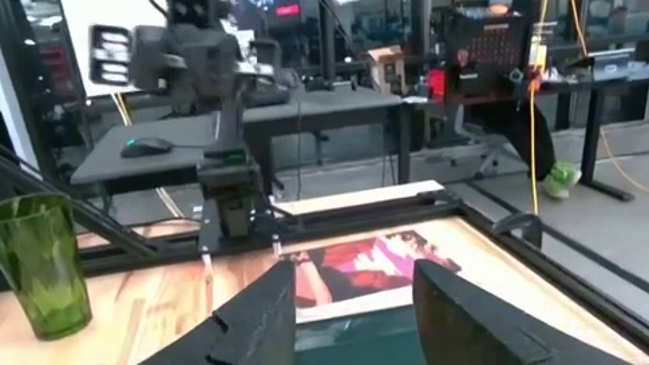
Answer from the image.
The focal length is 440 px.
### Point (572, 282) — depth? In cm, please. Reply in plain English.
The depth of point (572, 282) is 50.9 cm.

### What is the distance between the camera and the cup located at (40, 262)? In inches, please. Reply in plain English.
The cup located at (40, 262) has a depth from the camera of 18.2 in.

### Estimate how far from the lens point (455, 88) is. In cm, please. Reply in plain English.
From the lens, point (455, 88) is about 227.0 cm away.

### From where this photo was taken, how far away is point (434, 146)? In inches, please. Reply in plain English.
Point (434, 146) appears at a camera distance of 146.2 in.

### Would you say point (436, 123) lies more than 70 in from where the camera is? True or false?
True

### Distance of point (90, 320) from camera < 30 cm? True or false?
False

